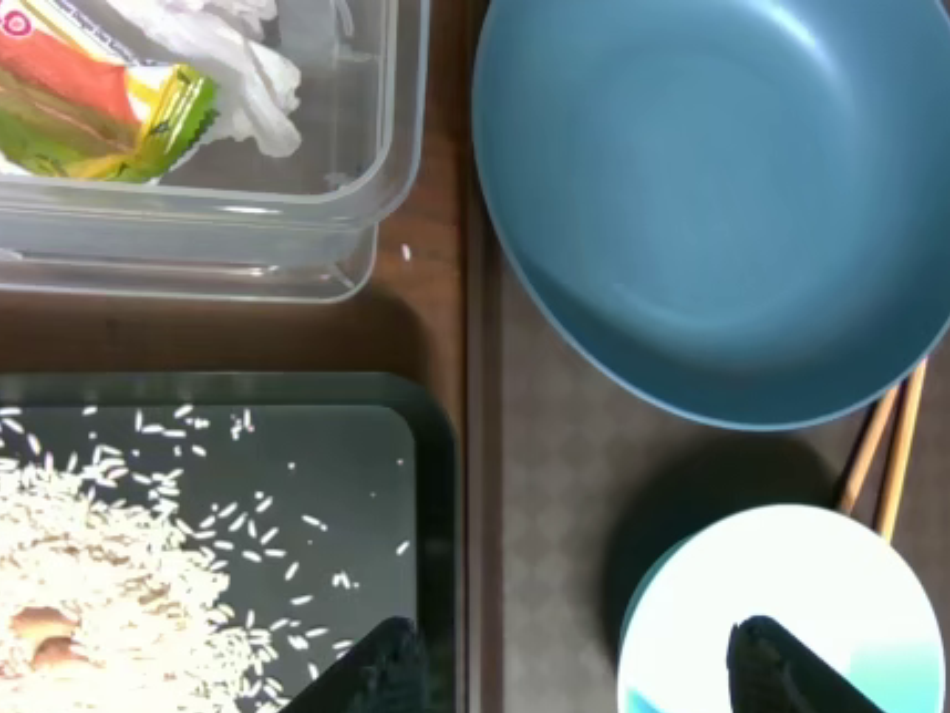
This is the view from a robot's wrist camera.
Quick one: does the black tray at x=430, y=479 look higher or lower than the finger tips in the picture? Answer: higher
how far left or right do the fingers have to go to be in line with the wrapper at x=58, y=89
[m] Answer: left by 0.128
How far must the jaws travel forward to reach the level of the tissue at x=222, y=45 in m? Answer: 0.151
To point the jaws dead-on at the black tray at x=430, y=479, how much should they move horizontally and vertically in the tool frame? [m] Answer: left by 0.050; down by 0.067
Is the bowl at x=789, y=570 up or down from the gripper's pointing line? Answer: down
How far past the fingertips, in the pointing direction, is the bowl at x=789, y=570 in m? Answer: 0.157
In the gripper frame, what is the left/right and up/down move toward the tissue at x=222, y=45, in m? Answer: left by 0.097; up by 0.074
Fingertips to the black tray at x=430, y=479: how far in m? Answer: 0.170
